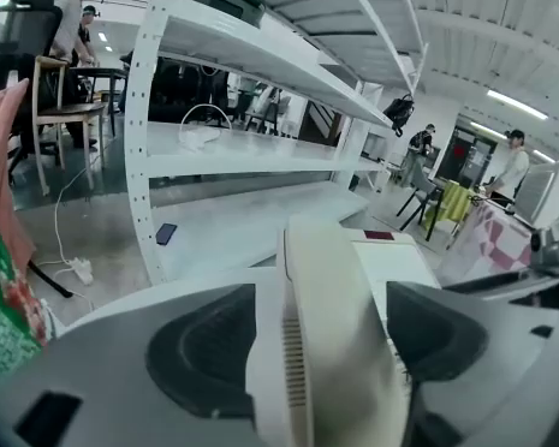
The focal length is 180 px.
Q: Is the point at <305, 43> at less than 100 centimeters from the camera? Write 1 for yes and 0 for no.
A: 0
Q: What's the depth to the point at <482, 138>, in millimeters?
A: 2678 millimeters
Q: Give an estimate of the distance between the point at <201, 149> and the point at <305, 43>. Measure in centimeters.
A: 454.8 centimeters
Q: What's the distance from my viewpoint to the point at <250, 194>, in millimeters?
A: 1402 millimeters
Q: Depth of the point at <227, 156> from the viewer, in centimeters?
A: 53.1 centimeters
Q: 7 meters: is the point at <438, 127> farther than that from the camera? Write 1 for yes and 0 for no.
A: 0
